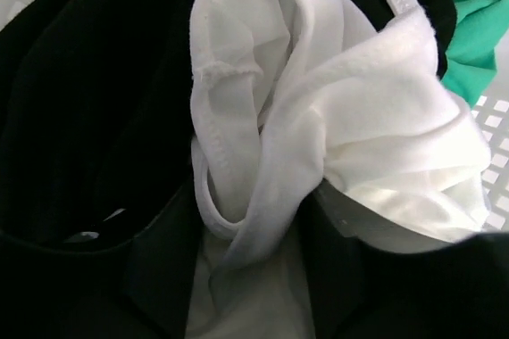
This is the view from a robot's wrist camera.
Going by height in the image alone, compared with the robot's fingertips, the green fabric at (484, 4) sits higher.
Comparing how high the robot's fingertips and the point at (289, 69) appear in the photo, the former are lower.
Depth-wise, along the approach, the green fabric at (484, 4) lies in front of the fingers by 59mm.
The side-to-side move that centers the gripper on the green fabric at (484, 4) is 104mm right.
